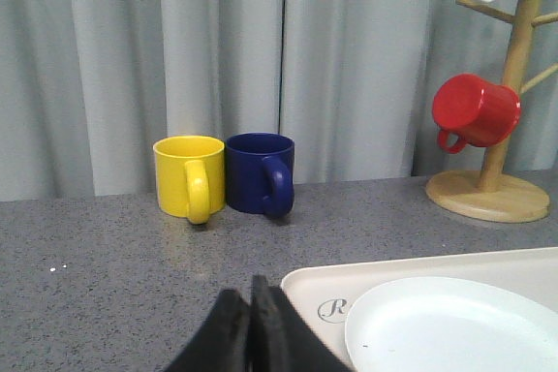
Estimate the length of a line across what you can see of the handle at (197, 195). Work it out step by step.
Actual size: about 7.3 cm
Edge pixels: (195, 160), (199, 223)
Apparent size = sqrt((199 - 195)^2 + (223 - 160)^2) = 63 px
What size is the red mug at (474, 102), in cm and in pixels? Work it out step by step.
Actual size: about 8.7 cm
Edge pixels: (469, 73), (483, 147)
Apparent size = sqrt((483 - 469)^2 + (147 - 73)^2) = 75 px
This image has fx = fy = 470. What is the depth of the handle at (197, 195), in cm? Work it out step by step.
Distance from the camera = focal length * actual size / apparent size = 470 * 7.3 / 63 = 54.5 cm
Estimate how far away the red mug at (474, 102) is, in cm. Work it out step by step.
Distance from the camera = focal length * actual size / apparent size = 470 * 8.7 / 75 = 54.5 cm
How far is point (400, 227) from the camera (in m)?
0.566
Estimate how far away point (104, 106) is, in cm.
60.3
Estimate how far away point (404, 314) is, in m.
0.413
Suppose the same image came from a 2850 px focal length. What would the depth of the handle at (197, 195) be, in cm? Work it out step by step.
Distance from the camera = focal length * actual size / apparent size = 2850 * 7.3 / 63 = 330.2 cm
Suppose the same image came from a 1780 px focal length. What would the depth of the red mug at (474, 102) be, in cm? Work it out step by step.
Distance from the camera = focal length * actual size / apparent size = 1780 * 8.7 / 75 = 206.5 cm
